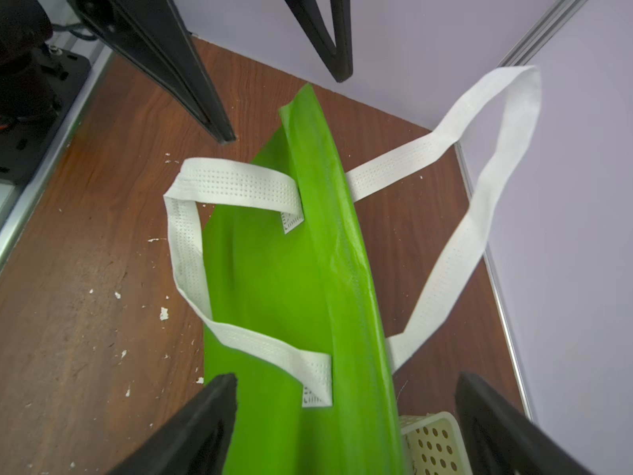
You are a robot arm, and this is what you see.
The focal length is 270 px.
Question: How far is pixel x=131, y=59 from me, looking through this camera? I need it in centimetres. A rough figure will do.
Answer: 14 centimetres

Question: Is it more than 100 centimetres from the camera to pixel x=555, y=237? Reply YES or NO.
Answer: NO

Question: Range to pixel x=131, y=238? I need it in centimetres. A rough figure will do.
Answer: 34 centimetres

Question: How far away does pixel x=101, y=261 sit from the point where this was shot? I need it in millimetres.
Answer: 318 millimetres

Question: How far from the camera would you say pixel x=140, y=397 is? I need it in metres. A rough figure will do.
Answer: 0.28 metres

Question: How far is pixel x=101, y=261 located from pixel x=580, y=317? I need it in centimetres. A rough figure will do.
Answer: 67 centimetres

